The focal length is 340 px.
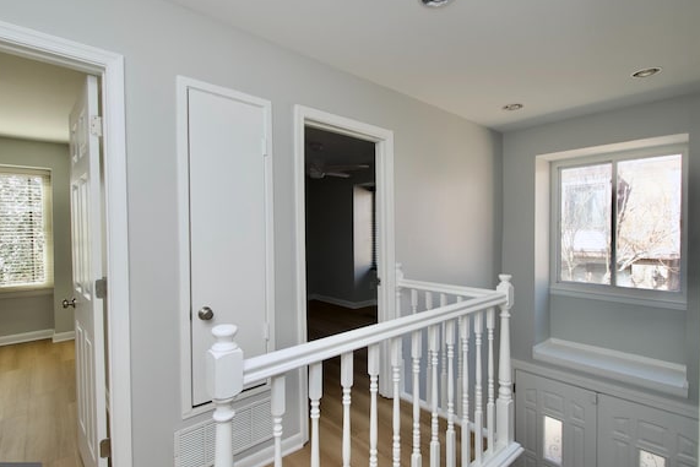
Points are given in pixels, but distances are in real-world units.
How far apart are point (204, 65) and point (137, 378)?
155 cm

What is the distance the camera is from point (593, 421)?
330 centimetres

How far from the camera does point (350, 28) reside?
1.89 meters

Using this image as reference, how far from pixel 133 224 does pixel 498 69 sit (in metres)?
2.46

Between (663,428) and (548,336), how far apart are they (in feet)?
3.84

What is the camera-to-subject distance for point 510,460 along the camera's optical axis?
6.51ft

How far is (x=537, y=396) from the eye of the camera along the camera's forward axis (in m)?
3.64

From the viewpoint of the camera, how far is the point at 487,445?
2145mm

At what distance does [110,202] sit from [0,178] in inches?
154

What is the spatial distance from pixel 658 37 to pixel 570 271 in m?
2.55

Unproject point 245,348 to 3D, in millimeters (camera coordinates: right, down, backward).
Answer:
(-572, 631, -1885)

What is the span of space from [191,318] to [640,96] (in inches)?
149

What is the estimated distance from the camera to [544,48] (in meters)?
2.11

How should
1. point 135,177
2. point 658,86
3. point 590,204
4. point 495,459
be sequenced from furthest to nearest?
1. point 590,204
2. point 658,86
3. point 495,459
4. point 135,177

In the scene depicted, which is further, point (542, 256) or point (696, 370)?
point (542, 256)

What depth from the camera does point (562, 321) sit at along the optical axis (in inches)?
153

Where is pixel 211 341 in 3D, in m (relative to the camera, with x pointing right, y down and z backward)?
(-0.71, 0.56, -1.77)

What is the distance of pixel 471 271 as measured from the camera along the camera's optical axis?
3565mm

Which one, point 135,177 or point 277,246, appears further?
point 277,246

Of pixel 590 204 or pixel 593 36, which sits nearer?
pixel 593 36

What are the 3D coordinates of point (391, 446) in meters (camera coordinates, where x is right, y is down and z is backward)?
(0.26, 1.31, -2.12)

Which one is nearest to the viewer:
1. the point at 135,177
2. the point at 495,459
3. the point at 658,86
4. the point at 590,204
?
the point at 135,177

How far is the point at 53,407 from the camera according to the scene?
2710 mm
